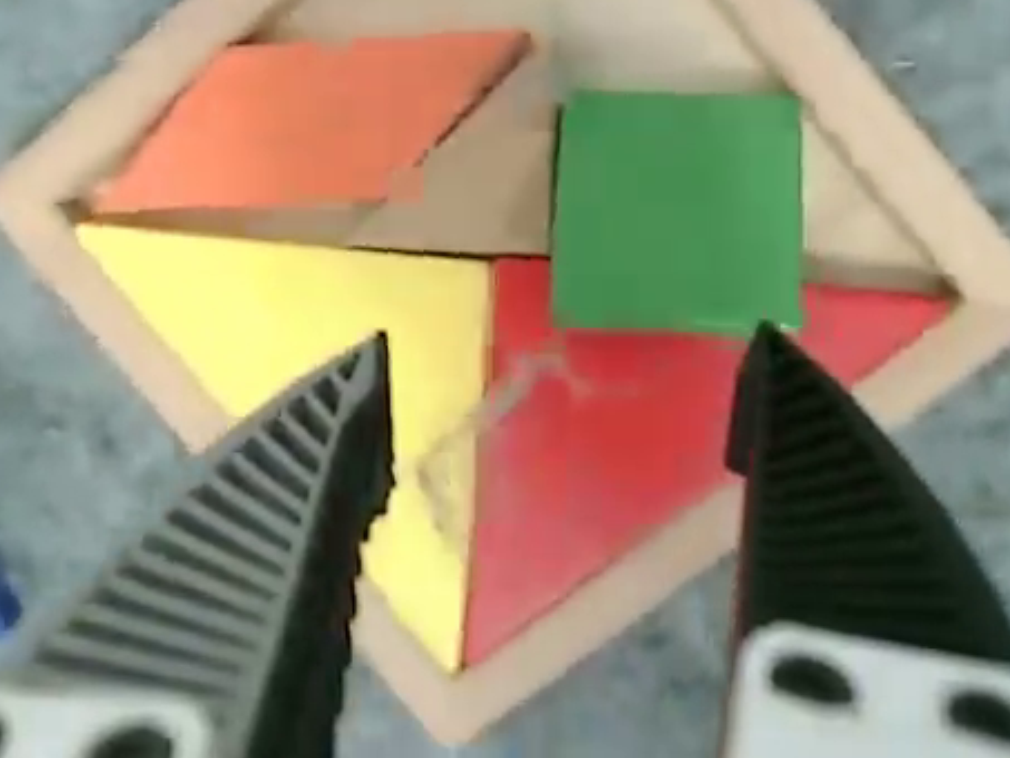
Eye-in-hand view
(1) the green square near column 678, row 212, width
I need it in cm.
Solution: 3.7 centimetres
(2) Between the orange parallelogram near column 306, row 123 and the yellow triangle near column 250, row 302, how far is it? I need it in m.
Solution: 0.030 metres
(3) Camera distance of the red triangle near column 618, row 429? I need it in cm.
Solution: 15.8 centimetres
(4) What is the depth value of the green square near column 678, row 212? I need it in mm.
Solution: 150 millimetres
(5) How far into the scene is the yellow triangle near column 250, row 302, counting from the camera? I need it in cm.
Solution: 16.3 centimetres
